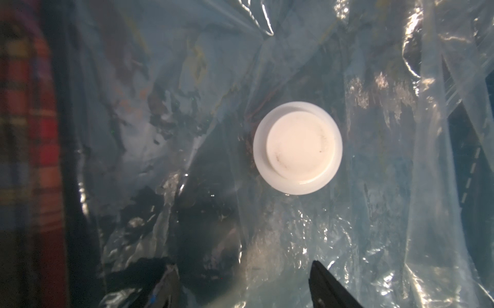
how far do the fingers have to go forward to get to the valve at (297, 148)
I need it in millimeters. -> 16
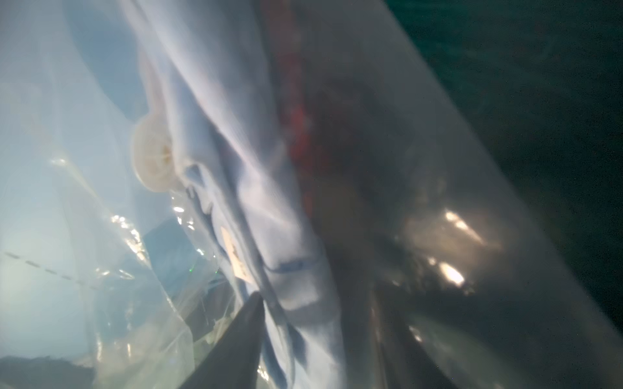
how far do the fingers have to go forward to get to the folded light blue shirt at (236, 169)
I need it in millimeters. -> 12
